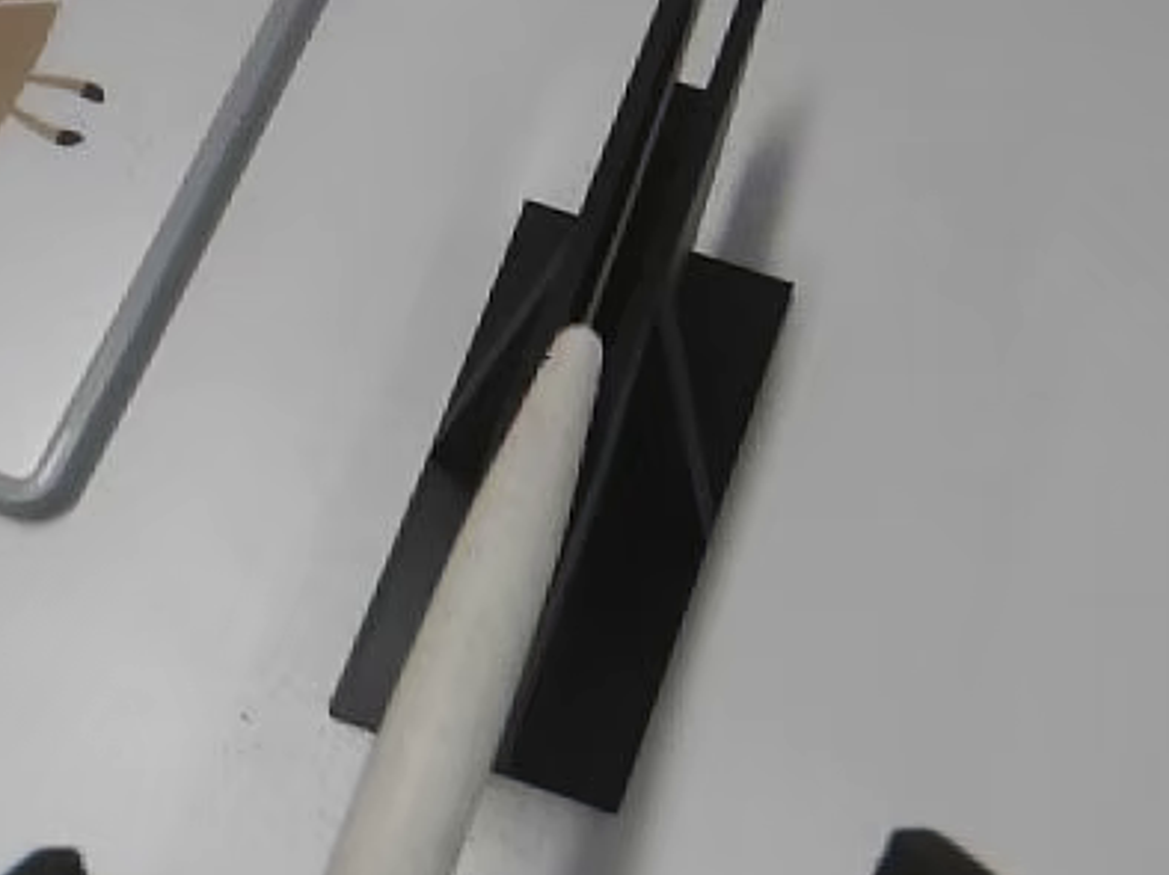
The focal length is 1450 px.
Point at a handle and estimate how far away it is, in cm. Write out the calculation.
Position in the image: (402, 837)
Opposite edges: (402, 681), (505, 719)
Size in pixels = √((505 - 402)² + (719 - 681)²) = 110 px
Actual size ≈ 1.8 cm
Distance from the camera = focal length · actual size / size in pixels = 1450 · 1.8 / 110 = 23.7 cm
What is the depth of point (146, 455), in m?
0.394
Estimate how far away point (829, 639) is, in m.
0.383
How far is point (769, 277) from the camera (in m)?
0.403
